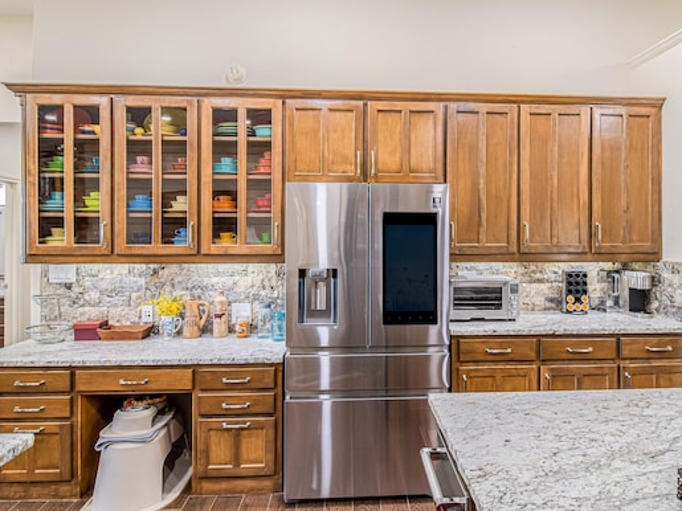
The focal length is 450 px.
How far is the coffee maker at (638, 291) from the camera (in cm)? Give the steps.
Endpoints: (636, 270), (636, 312)
Real size ≈ 31.9 cm
Apparent size = 312 - 270 = 42 px
Depth = focal length × real size / apparent size = 450 × 31.9 / 42 = 341.8 cm
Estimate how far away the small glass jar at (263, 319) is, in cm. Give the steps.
Endpoints: (264, 301), (264, 337)
Real size ≈ 25.5 cm
Apparent size = 337 - 301 = 36 px
Depth = focal length × real size / apparent size = 450 × 25.5 / 36 = 318.8 cm
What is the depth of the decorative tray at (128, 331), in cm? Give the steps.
Endpoints: (97, 332), (151, 331)
Real size ≈ 36.1 cm
Apparent size = √((151 - 97)² + (332 - 331)²) = 54 px
Depth = focal length × real size / apparent size = 450 × 36.1 / 54 = 300.8 cm
